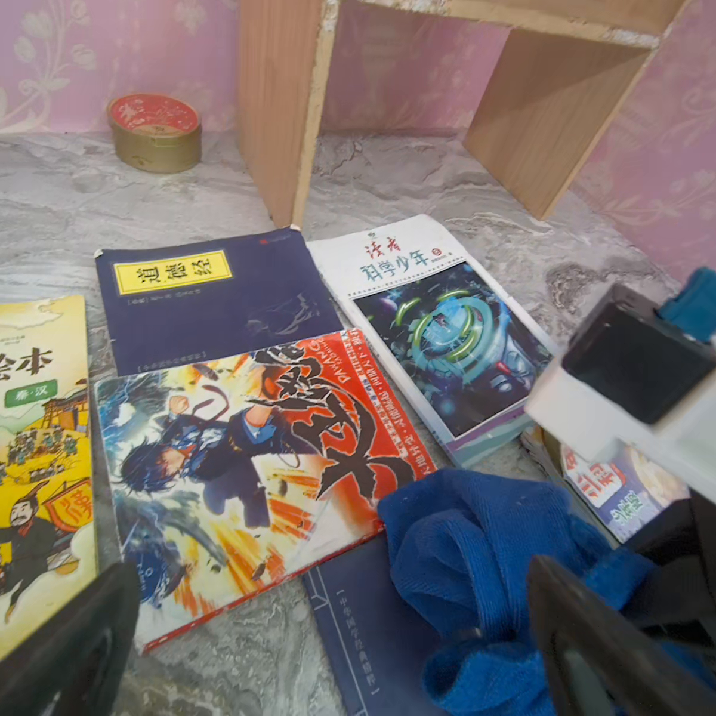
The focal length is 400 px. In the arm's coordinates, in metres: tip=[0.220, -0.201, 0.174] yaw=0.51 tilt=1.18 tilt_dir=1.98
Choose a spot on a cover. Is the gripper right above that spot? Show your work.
Cover: pixel (260, 448)
Spot straight below the gripper: (262, 654)
Error right in the picture ~ -0.015 m
Error up in the picture ~ 0.105 m
Picture right, in the arm's axes = (cos(yaw), sin(yaw)) = (cos(0.51), sin(0.51)) = (0.873, 0.488)
Picture up, in the arm's axes = (-sin(yaw), cos(yaw)) = (-0.488, 0.873)
Move = error right * picture right + error up * picture up = -0.015 * (0.873, 0.488) + 0.105 * (-0.488, 0.873) = (-0.064, 0.084) m
Target = tip + move = (0.220, -0.201) + (-0.064, 0.084) = (0.156, -0.117) m
Distance to move = sqrt((-0.064)**2 + 0.084**2) = 0.106 m
Lined up (within 0.02 m)? 0.106 >= 0.02, so no
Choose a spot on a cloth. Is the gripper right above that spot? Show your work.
Cloth: pixel (471, 525)
Spot straight below the gripper: (262, 654)
Error right in the picture ~ 0.081 m
Error up in the picture ~ 0.038 m
Picture right, in the arm's axes = (cos(yaw), sin(yaw)) = (cos(0.51), sin(0.51)) = (0.873, 0.488)
Picture up, in the arm's axes = (-sin(yaw), cos(yaw)) = (-0.488, 0.873)
Move = error right * picture right + error up * picture up = 0.081 * (0.873, 0.488) + 0.038 * (-0.488, 0.873) = (0.052, 0.073) m
Target = tip + move = (0.220, -0.201) + (0.052, 0.073) = (0.272, -0.128) m
Distance to move = sqrt(0.052**2 + 0.073**2) = 0.090 m
Lined up (within 0.02 m)? 0.090 >= 0.02, so no
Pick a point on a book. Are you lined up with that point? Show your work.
Book: pixel (463, 349)
Spot straight below the gripper: (262, 654)
Error right in the picture ~ 0.165 m
Error up in the picture ~ 0.227 m
Picture right, in the arm's axes = (cos(yaw), sin(yaw)) = (cos(0.51), sin(0.51)) = (0.873, 0.488)
Picture up, in the arm's axes = (-sin(yaw), cos(yaw)) = (-0.488, 0.873)
Move = error right * picture right + error up * picture up = 0.165 * (0.873, 0.488) + 0.227 * (-0.488, 0.873) = (0.033, 0.279) m
Target = tip + move = (0.220, -0.201) + (0.033, 0.279) = (0.253, 0.078) m
Distance to move = sqrt(0.033**2 + 0.279**2) = 0.281 m
Lined up (within 0.02 m)? 0.281 >= 0.02, so no
